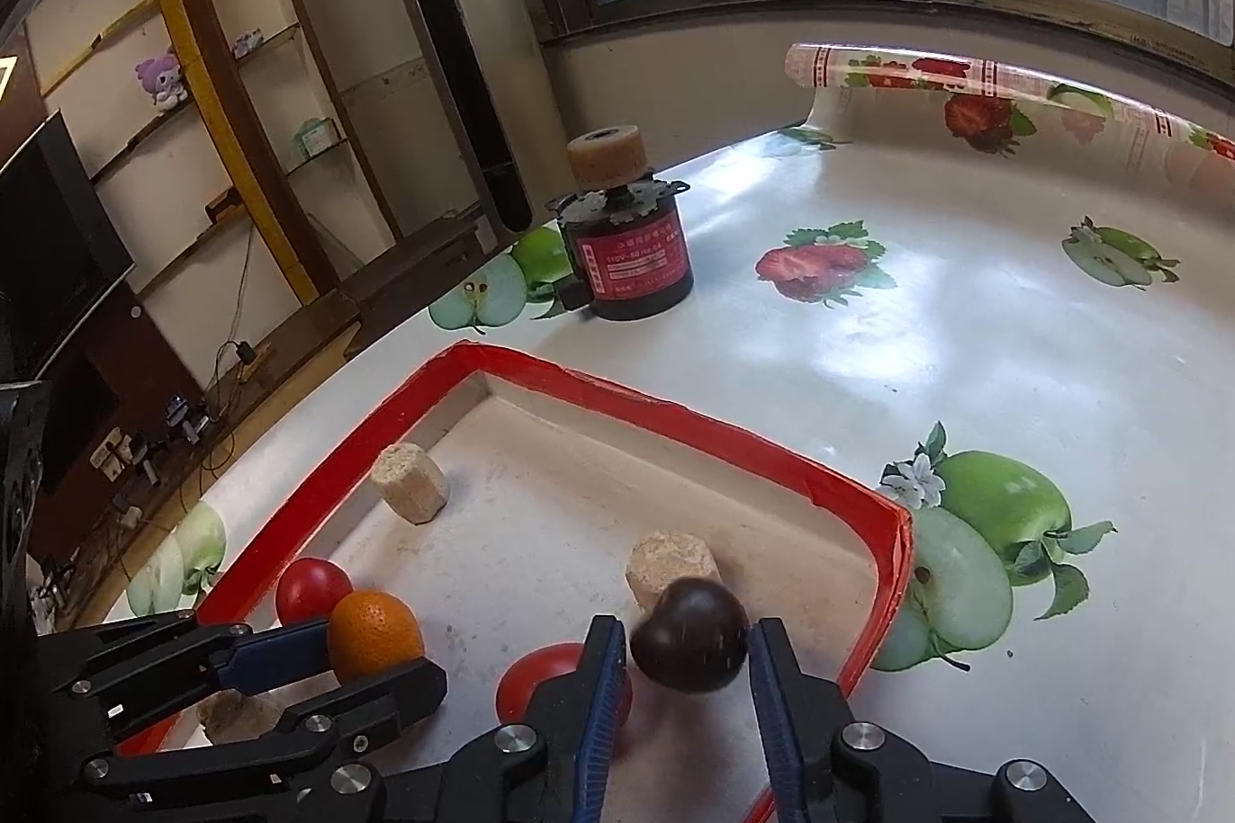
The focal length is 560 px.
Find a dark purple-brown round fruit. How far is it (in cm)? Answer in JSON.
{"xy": [690, 644], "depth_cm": 11.4}
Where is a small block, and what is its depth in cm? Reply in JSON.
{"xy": [405, 474], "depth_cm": 18.3}
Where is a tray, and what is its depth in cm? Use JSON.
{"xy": [560, 466], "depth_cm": 20.3}
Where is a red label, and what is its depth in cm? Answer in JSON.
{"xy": [635, 263], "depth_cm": 23.9}
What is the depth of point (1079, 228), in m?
0.258
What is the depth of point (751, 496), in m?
0.169
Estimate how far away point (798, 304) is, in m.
0.243
